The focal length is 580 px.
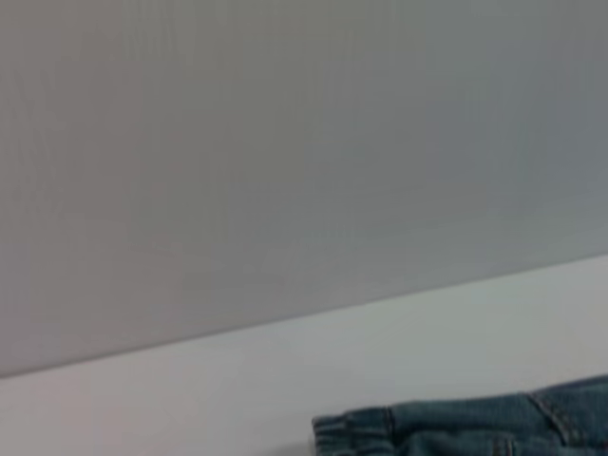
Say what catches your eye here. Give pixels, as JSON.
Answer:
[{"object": "waistband", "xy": [356, 432]}]

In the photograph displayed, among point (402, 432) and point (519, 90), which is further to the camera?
point (519, 90)

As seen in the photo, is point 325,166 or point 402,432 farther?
point 325,166

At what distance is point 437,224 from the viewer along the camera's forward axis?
15.54 inches

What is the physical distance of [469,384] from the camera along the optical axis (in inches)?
13.50

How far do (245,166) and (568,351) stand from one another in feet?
0.76

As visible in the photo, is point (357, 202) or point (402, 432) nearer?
point (402, 432)

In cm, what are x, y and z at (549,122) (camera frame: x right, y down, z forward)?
(16.2, -7.0, 37.5)

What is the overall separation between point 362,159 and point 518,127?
10.5cm

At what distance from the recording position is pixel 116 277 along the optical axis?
0.35 metres

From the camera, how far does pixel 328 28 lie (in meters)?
0.30

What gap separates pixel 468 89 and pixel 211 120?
0.503 ft

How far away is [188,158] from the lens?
319mm

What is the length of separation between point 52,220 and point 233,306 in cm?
12.4

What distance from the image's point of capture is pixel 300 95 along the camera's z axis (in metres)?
0.32

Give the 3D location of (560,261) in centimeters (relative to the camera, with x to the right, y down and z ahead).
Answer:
(20.1, 2.4, 44.8)

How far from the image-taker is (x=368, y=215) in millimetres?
374

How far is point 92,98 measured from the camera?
0.29 meters
